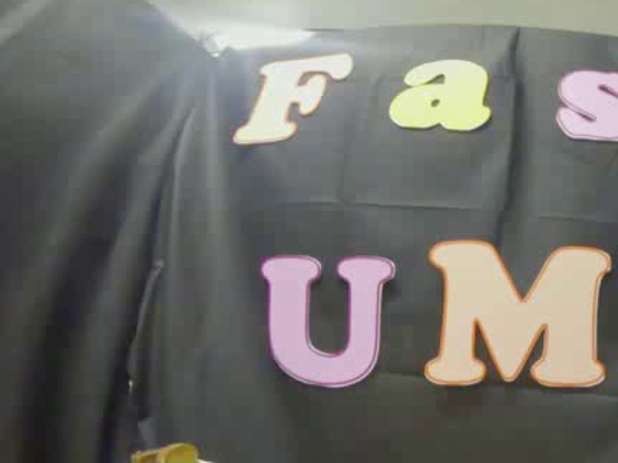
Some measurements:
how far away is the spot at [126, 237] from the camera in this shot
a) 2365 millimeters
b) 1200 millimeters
b)
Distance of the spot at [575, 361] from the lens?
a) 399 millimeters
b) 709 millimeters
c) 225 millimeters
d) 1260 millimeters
b)
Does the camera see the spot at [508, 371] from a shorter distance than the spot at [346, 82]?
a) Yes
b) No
a)
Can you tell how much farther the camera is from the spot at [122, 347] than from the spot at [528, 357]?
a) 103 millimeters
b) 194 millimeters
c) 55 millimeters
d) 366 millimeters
d)
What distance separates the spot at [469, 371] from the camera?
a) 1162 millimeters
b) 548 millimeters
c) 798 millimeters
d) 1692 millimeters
c)
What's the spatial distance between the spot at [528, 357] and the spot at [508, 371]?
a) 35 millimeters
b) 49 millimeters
b)
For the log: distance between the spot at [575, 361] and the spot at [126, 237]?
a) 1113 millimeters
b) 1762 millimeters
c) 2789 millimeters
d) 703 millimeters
a)
